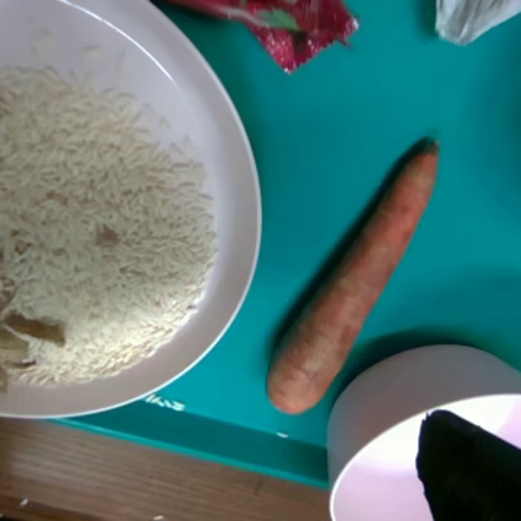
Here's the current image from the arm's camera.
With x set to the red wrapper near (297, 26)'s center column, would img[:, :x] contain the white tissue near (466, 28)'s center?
no
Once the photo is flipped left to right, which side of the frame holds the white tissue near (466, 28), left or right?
left
